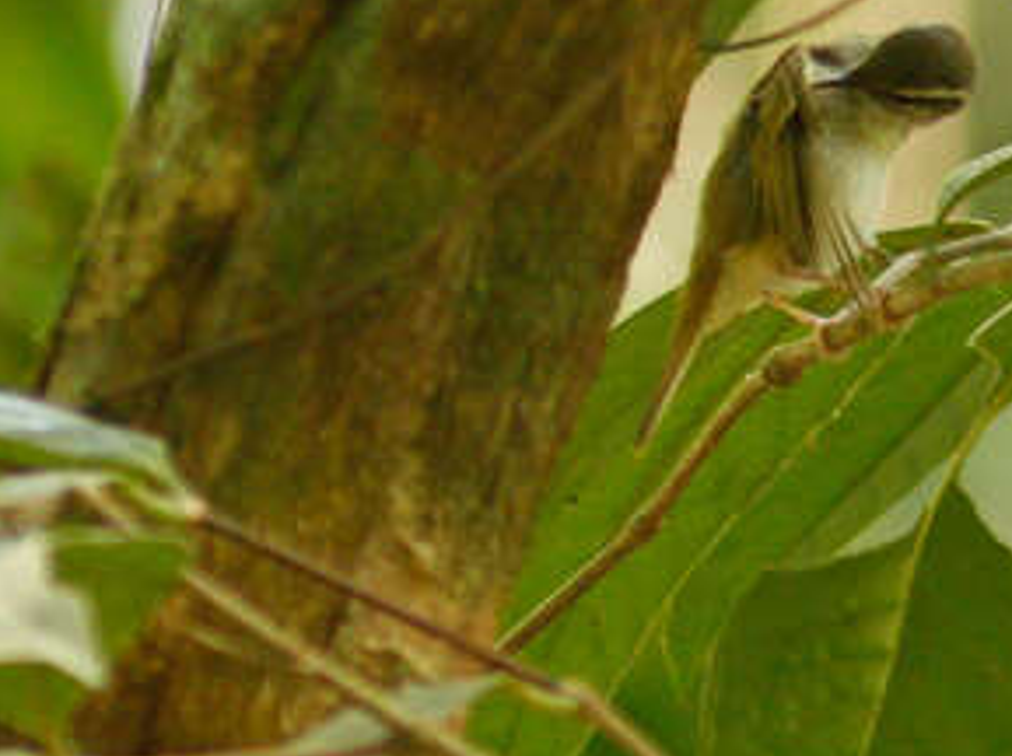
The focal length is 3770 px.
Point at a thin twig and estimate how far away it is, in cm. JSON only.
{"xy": [817, 348], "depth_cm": 71.7}
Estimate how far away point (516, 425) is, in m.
0.57
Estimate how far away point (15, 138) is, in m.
0.54
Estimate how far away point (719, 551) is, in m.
0.77
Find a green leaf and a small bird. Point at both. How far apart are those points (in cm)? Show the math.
Green leaf: pixel (744, 481), depth: about 75.6 cm
Small bird: pixel (807, 176), depth: about 85.4 cm
Gap across the image: about 6.3 cm
Depth gap = 85.4 - 75.6 = 9.8 cm
Straight-line distance = sqrt(gap across the image^2 + depth gap^2) = sqrt(6.3^2 + 9.8^2) = 11.7 cm
